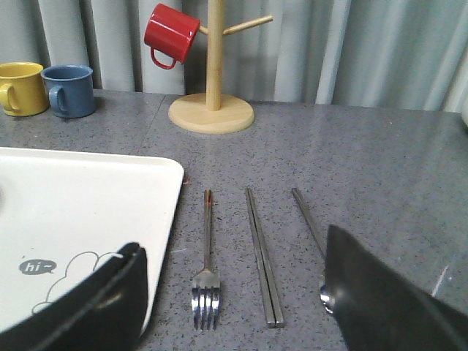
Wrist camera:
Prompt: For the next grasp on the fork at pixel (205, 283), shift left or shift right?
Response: Left, I think.

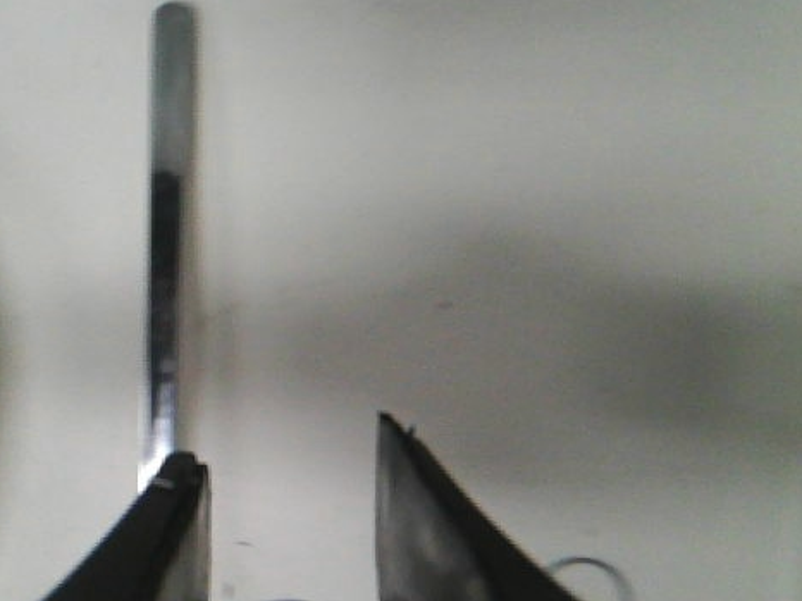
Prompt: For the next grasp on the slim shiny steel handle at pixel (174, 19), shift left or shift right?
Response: Left, I think.

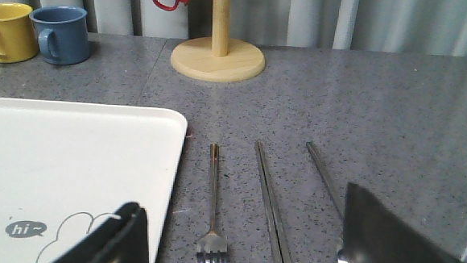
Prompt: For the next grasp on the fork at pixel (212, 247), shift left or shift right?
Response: Left, I think.

